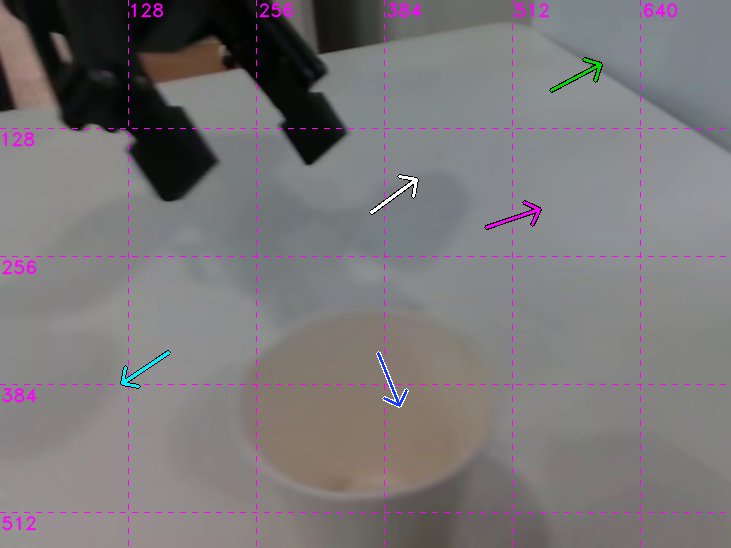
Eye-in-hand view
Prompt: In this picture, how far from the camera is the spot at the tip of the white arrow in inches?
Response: 18.1 inches

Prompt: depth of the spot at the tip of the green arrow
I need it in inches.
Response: 22.8 inches

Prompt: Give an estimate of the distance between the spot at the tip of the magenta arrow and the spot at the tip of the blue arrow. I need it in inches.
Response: 8.6 inches

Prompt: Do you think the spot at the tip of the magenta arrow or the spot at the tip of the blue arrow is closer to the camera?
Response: the spot at the tip of the blue arrow

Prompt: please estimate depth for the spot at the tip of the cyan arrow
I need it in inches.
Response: 12.8 inches

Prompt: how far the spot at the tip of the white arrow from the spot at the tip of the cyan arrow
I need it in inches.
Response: 9.0 inches

